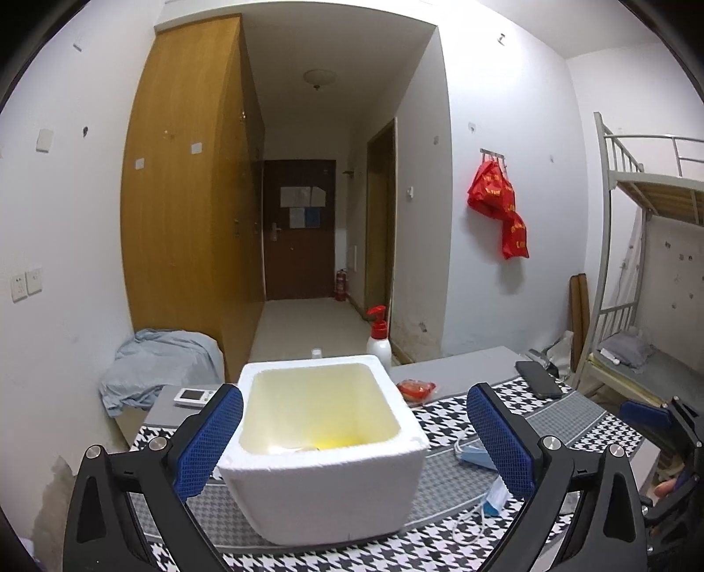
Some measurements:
In camera coordinates, point [420, 184] has a depth of 1.66m.
Relative to the camera, point [323, 146] sits at a depth of 3.43m.
The photo places point [412, 289] at a depth of 1.94m.
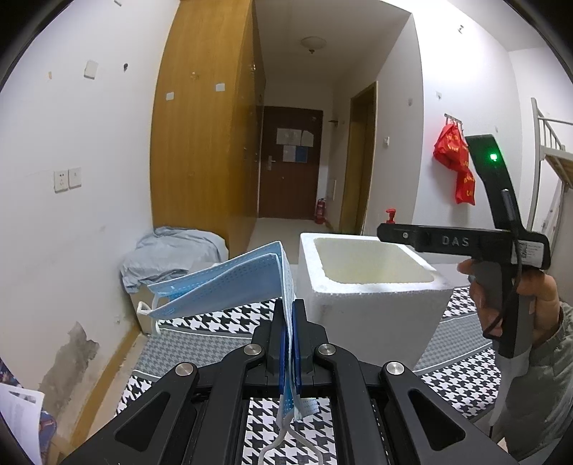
In camera coordinates, point [264, 431] has a depth of 0.19m.
Relative to the camera, point [372, 146] sits at a depth of 1.96m.
The photo places point [381, 296] at a depth of 0.20m.
